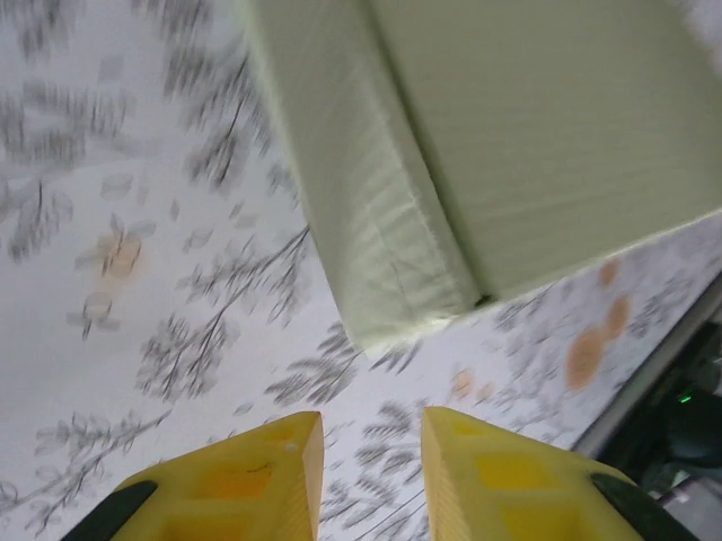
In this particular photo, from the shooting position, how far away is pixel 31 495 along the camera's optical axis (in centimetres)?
10.8

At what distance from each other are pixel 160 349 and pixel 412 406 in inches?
4.08

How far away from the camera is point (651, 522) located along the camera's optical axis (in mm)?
53

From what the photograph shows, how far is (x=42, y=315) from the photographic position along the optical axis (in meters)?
0.103

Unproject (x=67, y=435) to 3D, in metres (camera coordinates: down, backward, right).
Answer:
(0.042, -0.110, -0.076)

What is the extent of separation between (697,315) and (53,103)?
0.444 m

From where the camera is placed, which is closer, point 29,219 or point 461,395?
point 29,219

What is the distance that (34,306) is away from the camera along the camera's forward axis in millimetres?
102

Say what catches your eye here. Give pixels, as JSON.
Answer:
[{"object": "box", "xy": [542, 147]}]

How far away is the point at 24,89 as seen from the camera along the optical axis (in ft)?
0.309

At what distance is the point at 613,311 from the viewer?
273mm

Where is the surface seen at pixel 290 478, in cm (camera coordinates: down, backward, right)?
(3.1, -6.4, -1.1)

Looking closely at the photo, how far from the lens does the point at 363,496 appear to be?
0.175 metres

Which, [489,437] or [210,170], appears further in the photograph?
[210,170]

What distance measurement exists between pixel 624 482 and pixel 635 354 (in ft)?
0.942

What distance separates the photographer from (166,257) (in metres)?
0.117

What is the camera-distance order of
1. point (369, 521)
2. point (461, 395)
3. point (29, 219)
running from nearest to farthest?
point (29, 219) → point (369, 521) → point (461, 395)
